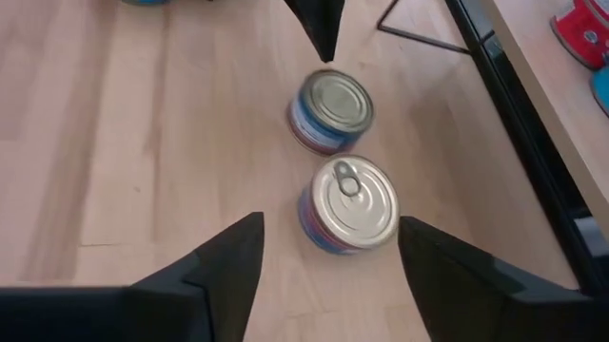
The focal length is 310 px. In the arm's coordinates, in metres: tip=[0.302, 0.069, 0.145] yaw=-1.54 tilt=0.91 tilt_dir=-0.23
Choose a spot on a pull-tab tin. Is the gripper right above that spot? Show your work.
Pull-tab tin: pixel (351, 201)
Spot straight below the gripper: (257, 288)
Gap right in the picture ≈ 0.068 m
Gap up in the picture ≈ 0.068 m
Picture right, in the arm's axes = (cos(yaw), sin(yaw)) = (cos(-1.54), sin(-1.54)) = (0.031, -1.000)
Picture up, in the arm's axes = (-sin(yaw), cos(yaw)) = (1.000, 0.031)
Move = gap right × picture right + gap up × picture up = 0.068 × (0.031, -1.000) + 0.068 × (1.000, 0.031) = (0.070, -0.066) m
New position = tip + move = (0.302, 0.069) + (0.070, -0.066) = (0.372, 0.003) m
Length of the move = √(0.070² + (-0.066)²) = 0.096 m
Lined up (within 0.02 m)? 0.096 ≥ 0.02, so no
